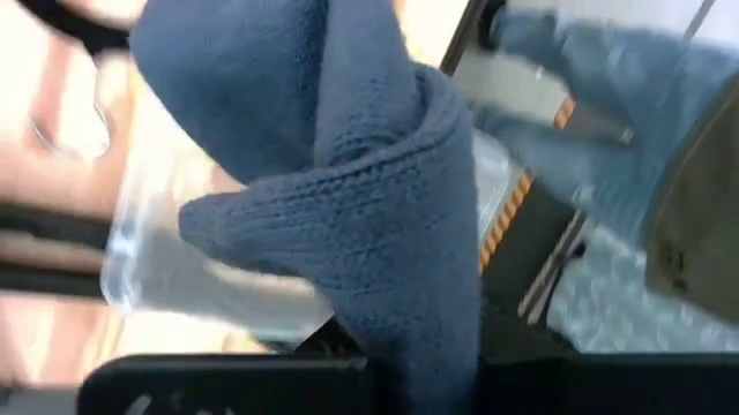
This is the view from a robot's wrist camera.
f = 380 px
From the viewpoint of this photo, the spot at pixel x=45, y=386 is 36.9 centimeters away.
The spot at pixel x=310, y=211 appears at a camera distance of 6.2 centimeters.
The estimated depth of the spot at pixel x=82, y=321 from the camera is 35.7 centimeters.
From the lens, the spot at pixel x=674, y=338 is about 132.6 centimeters away.
